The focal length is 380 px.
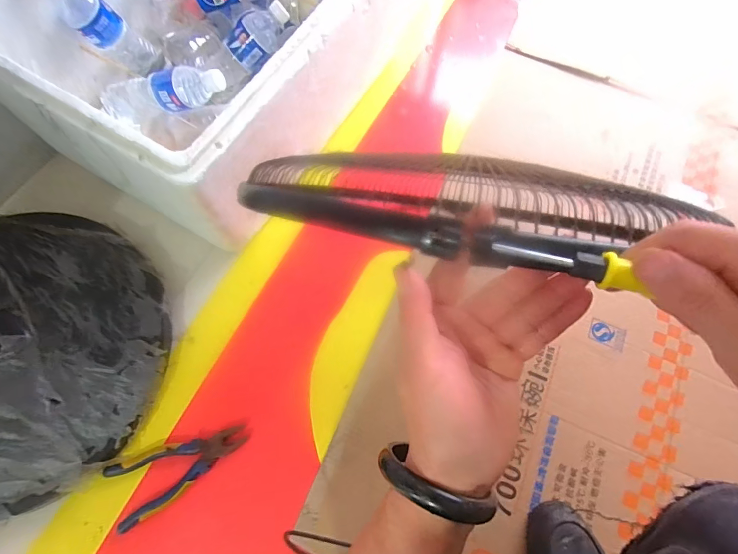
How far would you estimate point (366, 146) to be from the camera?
0.77 meters

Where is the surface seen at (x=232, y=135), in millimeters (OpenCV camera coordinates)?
(-166, -171, 464)

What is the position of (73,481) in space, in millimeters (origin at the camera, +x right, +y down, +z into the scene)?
(-380, 263, 492)

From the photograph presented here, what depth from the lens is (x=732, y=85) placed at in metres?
1.22

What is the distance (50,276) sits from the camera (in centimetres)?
55.9

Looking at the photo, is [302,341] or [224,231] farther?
[302,341]

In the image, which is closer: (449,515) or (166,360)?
(449,515)

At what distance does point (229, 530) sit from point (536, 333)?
53.5cm

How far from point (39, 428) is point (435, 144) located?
0.78m

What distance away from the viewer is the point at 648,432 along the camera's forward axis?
1.914ft

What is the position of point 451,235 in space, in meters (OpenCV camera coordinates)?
(0.045, -0.023, 0.208)

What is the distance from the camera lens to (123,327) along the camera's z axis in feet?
1.83

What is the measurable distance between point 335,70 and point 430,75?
29.7 cm

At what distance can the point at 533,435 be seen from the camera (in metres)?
0.57

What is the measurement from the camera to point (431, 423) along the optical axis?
191mm

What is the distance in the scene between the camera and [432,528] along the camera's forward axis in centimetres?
19.5

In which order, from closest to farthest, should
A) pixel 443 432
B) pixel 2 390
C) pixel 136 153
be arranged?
pixel 443 432 → pixel 136 153 → pixel 2 390

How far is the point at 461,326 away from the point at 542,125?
707 millimetres

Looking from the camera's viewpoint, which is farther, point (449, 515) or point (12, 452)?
point (12, 452)

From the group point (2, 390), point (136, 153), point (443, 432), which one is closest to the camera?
point (443, 432)

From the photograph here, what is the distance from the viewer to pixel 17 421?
50.4 centimetres

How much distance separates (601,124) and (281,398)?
2.707 feet

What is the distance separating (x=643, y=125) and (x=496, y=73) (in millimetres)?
322
